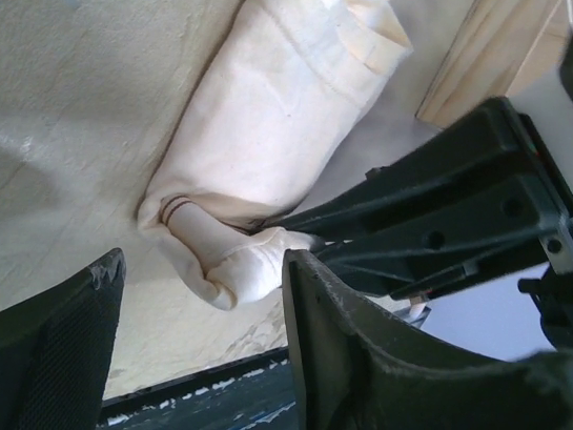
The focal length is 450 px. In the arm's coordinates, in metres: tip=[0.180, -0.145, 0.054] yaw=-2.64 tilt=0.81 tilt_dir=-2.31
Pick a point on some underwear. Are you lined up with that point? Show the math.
Underwear: at (279, 126)
Going straight down, the gripper lands at: (129, 195)
Gap right in the picture ≈ 0.065 m
Gap up in the picture ≈ 0.015 m
Picture right, in the arm's axes = (cos(yaw), sin(yaw)) = (cos(-2.64), sin(-2.64)) = (-0.877, -0.481)
Picture up, in the arm's axes = (-sin(yaw), cos(yaw)) = (0.481, -0.877)
Move = gap right × picture right + gap up × picture up = 0.065 × (-0.877, -0.481) + 0.015 × (0.481, -0.877) = (-0.050, -0.044) m
New position = tip + move = (0.180, -0.145) + (-0.050, -0.044) = (0.130, -0.189) m
Distance to move = √((-0.050)² + (-0.044)²) = 0.067 m
Lined up (within 0.02 m)? 0.067 ≥ 0.02, so no
